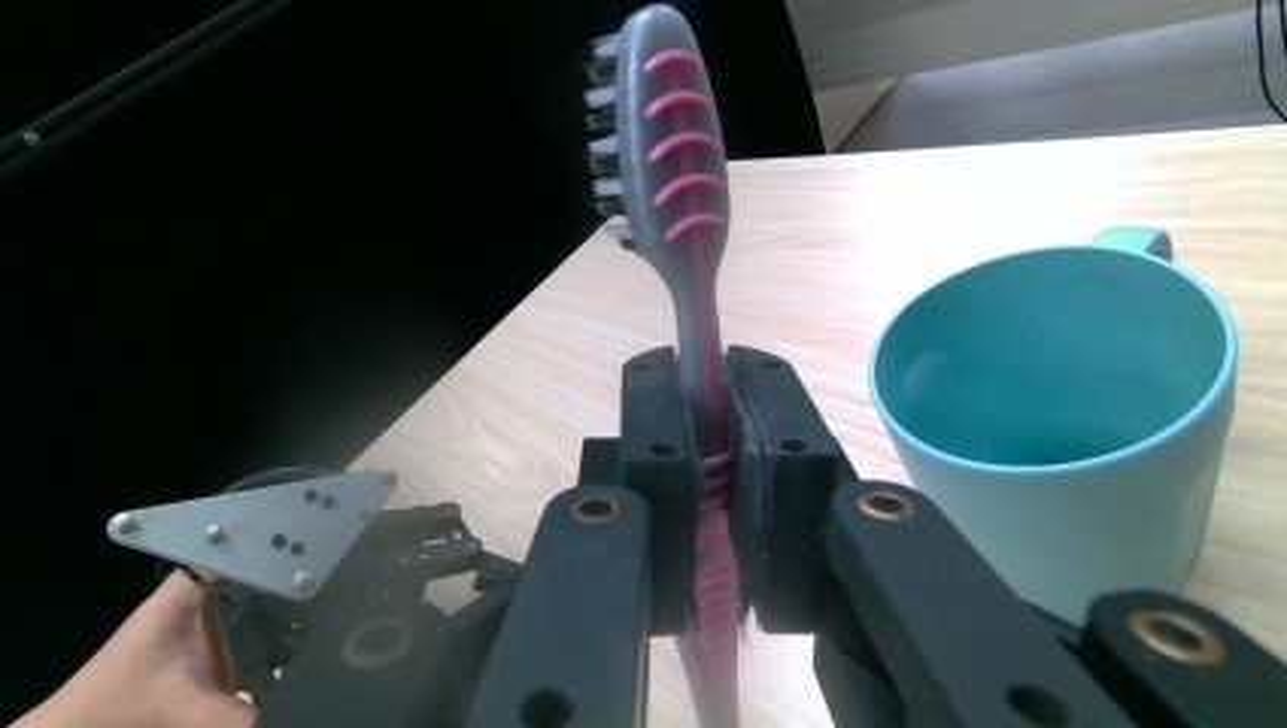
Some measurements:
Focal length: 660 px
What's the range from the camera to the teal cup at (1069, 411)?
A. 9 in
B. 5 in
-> A. 9 in
